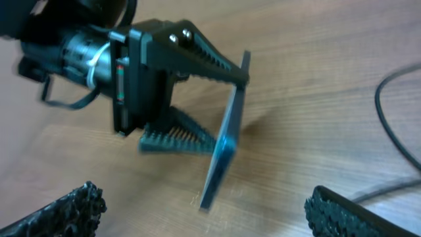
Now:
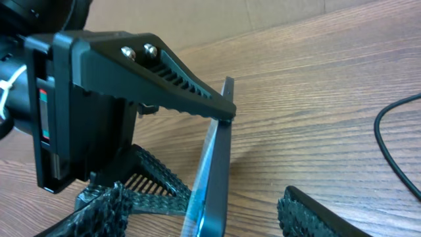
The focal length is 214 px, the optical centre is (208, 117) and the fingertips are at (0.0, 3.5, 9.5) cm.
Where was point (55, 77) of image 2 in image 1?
[129, 58]
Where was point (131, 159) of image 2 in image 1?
[171, 116]
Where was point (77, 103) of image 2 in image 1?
[141, 75]
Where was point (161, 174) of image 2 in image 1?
[194, 126]
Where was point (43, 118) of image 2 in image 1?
[119, 86]
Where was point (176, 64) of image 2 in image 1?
[205, 44]
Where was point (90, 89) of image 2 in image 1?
[151, 66]
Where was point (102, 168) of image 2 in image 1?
[153, 122]
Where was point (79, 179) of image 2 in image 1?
[139, 127]
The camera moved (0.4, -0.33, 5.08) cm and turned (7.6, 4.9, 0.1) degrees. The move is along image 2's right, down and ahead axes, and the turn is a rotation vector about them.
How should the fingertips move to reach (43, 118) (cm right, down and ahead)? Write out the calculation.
In image 1: (119, 86)
Lens distortion: small
Without the rotation = (119, 86) rotated by (-7.6, -4.9, -0.1) degrees = (98, 114)
Shift in x = 98 − 43 = 55 px
Pixels from centre = 98 − 208 = -110 px
Depth = (focal length × move right − pixels from centre × move ahead) / shift = (214 × 0.4 − (-110) × 5.08) / 55 = (85.6 − (-558.8)) / 55 = 644.4 / 55 = 11.7 cm
Right of the camera = (x − centre x) × depth / focal length = (43 − 208) × 11.7 / 214 = -9.0 cm
Down from the camera = (y − centre y) × depth / focal length = (118 − 117) × 11.7 / 214 = 0.1 cm
From the fingertips = (right, down, depth) − fingertips = (-9.0, 0.1, 11.7) − (0.0, 3.5, 9.5) = (-9.0, -3.4, 2.2) cm
Would closing now pinch that exact spot? no
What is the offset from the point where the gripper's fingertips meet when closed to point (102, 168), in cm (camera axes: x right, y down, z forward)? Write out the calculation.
In image 1: (153, 122)
Lens distortion: small
Without the rotation = (153, 122) rotated by (-7.6, -4.9, -0.1) degrees = (132, 151)
Shift in x = 132 − 102 = 30 px
Pixels from centre = 132 − 208 = -76 px
Depth = (focal length × move right − pixels from centre × move ahead) / shift = (214 × 0.4 − (-76) × 5.08) / 30 = (85.6 − (-386.08)) / 30 = 471.68 / 30 = 15.7 cm
Right of the camera = (x − centre x) × depth / focal length = (102 − 208) × 15.7 / 214 = -7.8 cm
Down from the camera = (y − centre y) × depth / focal length = (168 − 117) × 15.7 / 214 = 3.7 cm
From the fingertips = (right, down, depth) − fingertips = (-7.8, 3.7, 15.7) − (0.0, 3.5, 9.5) = (-7.8, 0.2, 6.2) cm
Would closing now pinch that exact spot? no
